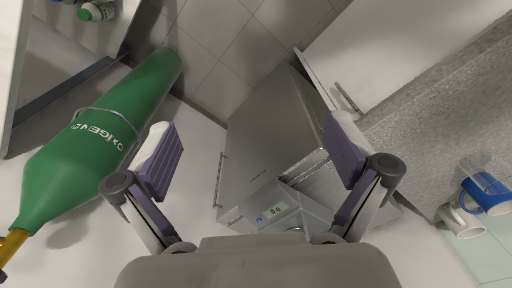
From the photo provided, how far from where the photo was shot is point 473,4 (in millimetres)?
479

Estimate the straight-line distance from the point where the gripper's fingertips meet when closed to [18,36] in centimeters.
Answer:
53.1

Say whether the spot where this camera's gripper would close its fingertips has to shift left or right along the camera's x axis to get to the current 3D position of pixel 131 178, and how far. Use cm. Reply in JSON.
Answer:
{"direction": "left", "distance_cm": 5.3}

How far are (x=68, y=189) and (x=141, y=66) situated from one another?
653mm

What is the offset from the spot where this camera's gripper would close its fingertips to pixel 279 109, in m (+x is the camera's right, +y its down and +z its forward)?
(0.109, -0.146, 0.782)

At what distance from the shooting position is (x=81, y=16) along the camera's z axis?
76.6 centimetres

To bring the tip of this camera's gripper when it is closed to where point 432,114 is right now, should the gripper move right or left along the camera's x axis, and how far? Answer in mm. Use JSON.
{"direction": "right", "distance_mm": 398}

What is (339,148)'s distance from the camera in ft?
0.37

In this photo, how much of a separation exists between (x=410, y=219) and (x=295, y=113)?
0.66 m

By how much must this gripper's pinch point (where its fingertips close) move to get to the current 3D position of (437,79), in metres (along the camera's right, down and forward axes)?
(0.370, -0.121, 0.276)

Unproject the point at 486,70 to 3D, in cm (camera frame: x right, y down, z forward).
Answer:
(44.6, -14.2, 39.4)

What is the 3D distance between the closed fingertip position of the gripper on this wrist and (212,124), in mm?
1331

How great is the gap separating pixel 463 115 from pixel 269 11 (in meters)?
0.98

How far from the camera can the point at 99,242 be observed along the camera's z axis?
62.4 cm

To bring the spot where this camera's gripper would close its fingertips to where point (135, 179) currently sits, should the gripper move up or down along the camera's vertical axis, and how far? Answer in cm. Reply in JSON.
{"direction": "down", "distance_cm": 2.6}

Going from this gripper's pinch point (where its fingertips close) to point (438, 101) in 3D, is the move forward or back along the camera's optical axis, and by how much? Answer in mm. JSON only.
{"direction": "forward", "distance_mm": 299}

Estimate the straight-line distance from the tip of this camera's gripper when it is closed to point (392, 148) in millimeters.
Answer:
521

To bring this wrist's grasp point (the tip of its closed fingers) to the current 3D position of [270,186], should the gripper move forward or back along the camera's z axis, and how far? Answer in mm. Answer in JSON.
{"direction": "forward", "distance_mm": 527}

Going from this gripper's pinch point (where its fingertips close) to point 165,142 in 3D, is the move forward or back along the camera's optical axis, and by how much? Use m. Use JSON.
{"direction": "back", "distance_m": 0.021}

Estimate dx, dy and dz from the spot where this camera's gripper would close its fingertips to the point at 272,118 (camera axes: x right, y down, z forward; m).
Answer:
(0.078, -0.107, 0.789)
